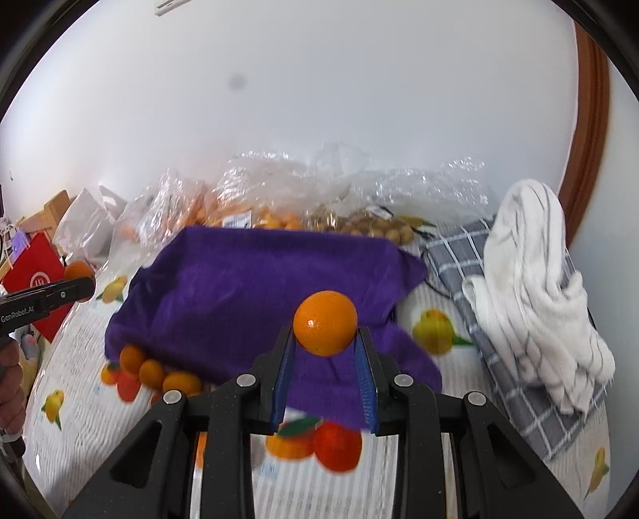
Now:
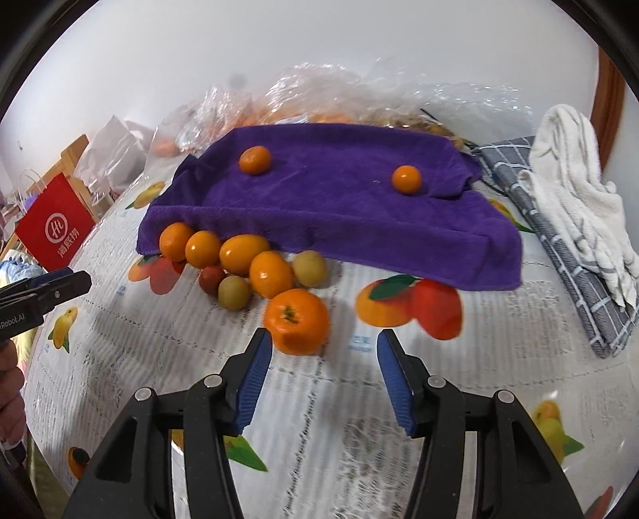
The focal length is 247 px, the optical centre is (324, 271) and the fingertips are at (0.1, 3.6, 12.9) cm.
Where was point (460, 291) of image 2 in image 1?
[361, 432]
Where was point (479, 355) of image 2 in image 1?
[371, 487]
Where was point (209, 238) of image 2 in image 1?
[156, 369]
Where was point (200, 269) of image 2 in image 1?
[152, 390]
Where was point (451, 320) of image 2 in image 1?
[348, 457]
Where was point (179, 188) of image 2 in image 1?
[133, 303]
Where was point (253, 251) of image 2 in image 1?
[188, 386]
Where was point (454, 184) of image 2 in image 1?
[380, 311]
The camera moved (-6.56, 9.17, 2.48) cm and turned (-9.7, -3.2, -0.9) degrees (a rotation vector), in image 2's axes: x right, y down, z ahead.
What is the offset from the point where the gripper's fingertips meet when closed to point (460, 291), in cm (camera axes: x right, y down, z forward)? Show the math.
Match in image 1: (361, 432)
Lens distortion: too large to triangulate
Depth by eye: about 17.5 cm
Right of the camera: about 10.9 cm
Down from the camera: about 1.6 cm
Offset = (right, down, depth) - fingertips = (10.9, 1.6, 17.5) - (0.1, 3.6, 12.9) = (10.8, -2.0, 4.6) cm
Between the fingers? no
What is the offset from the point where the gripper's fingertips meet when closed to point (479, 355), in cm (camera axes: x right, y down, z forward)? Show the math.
Match in image 1: (371, 487)
Lens distortion: too large to triangulate
Depth by eye: about 14.3 cm
Right of the camera: about 11.1 cm
Down from the camera: about 6.0 cm
Offset = (right, down, depth) - fingertips = (11.1, 6.0, 14.3) - (0.1, 3.6, 12.9) = (11.0, 2.4, 1.4) cm
Between the fingers? no
